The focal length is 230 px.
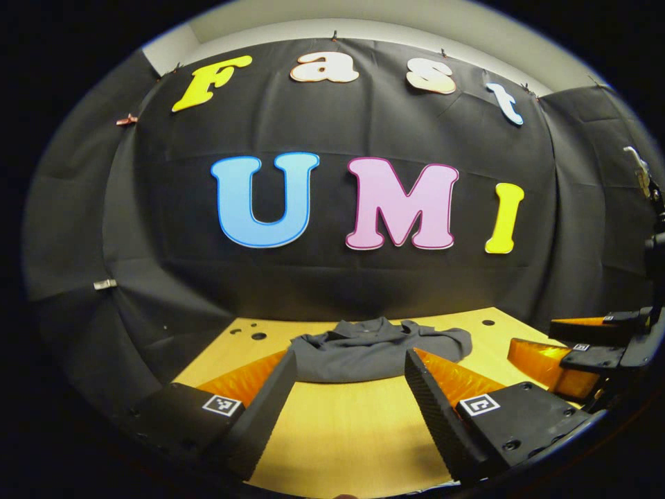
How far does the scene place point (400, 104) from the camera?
54.0 centimetres

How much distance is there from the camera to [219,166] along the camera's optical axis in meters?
0.600

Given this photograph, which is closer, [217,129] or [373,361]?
[373,361]

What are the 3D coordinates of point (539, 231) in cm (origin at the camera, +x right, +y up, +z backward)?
(78.4, 8.8, -56.8)

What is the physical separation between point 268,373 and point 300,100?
786 millimetres

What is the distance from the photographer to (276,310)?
2.530 feet

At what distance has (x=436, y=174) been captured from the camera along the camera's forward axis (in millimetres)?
590

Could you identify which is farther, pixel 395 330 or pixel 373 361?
pixel 395 330

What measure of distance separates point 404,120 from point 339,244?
50.1 cm

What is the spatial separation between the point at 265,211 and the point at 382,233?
0.364m

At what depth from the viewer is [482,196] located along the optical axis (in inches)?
22.82

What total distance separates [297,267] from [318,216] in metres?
0.198

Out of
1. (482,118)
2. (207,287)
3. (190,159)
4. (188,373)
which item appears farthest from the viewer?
(207,287)

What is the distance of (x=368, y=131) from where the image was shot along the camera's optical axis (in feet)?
1.925

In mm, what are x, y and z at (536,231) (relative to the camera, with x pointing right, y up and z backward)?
(767, 87, -571)

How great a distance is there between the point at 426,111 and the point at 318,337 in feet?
2.956

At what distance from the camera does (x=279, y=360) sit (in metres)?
0.121

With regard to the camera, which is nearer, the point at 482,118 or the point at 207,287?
the point at 482,118

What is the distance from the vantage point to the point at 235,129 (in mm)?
583

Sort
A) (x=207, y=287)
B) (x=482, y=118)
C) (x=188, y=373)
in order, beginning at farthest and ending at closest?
(x=207, y=287), (x=482, y=118), (x=188, y=373)

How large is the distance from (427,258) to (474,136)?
1.636 ft

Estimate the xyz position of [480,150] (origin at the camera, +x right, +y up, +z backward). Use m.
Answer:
(0.466, 0.368, -0.529)

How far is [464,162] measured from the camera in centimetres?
55.4
